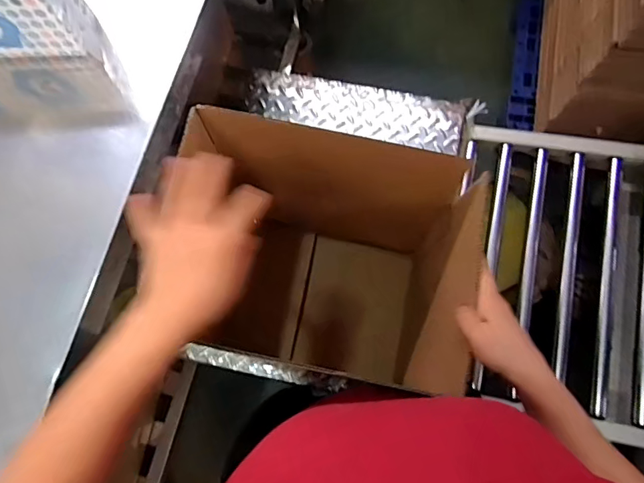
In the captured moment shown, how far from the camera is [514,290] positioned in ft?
3.369

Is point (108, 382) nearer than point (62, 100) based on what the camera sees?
Yes

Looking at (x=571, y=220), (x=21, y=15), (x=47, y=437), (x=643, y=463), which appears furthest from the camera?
(x=571, y=220)

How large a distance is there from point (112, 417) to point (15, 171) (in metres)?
0.839

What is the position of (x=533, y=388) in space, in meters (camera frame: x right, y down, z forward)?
(0.200, 0.138, 0.452)

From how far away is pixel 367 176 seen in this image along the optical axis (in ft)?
2.052

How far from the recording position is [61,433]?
0.364 metres

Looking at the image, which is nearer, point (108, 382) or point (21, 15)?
point (108, 382)

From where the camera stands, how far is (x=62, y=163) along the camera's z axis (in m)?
1.043

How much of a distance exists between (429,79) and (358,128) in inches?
30.63

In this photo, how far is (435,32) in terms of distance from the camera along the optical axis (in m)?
1.711

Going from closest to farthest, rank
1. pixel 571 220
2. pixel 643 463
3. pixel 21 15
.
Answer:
pixel 21 15 < pixel 643 463 < pixel 571 220

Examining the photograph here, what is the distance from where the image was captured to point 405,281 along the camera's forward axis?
965 millimetres

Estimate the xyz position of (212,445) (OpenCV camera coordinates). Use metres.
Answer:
(-0.309, 0.582, 1.403)

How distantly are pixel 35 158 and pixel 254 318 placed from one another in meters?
0.560

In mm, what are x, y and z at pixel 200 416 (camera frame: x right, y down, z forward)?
(-346, 500, 1410)

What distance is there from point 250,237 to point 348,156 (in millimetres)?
213

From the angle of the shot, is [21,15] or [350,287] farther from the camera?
[350,287]

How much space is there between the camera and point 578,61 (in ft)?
3.840

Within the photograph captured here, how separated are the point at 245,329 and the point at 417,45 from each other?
1270 mm

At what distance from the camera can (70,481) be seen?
354 millimetres

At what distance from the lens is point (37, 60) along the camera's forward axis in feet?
2.700

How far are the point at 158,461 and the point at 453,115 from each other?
1.101m
